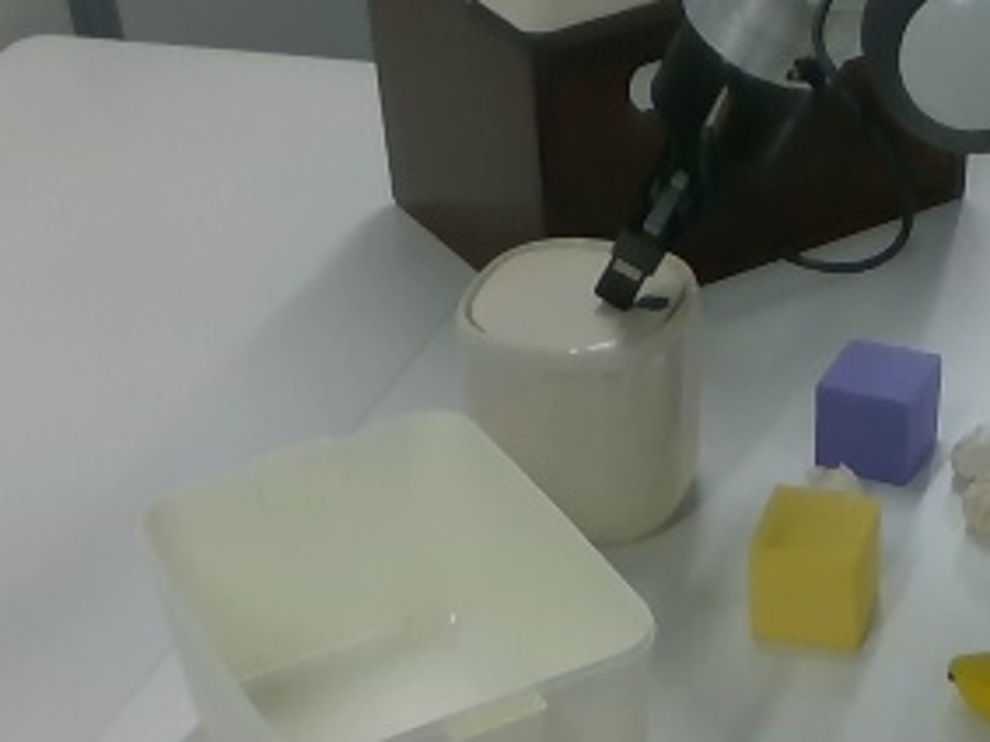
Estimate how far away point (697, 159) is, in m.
1.083
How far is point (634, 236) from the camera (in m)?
1.099
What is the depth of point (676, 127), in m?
1.079
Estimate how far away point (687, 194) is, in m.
1.092
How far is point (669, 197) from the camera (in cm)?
109.3
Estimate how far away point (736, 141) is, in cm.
107.5
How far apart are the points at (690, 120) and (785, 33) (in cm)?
7.3
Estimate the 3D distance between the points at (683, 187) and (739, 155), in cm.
3.3
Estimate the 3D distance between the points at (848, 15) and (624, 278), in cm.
21.0
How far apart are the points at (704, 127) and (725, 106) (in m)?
0.016
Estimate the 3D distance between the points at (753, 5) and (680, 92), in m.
0.069
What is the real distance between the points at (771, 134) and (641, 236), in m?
0.083
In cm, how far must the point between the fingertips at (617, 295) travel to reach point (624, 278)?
2.7
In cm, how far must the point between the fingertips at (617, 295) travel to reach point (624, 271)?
3.0
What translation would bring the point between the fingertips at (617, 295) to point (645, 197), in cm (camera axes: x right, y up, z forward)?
1.4, 4.5, -5.5
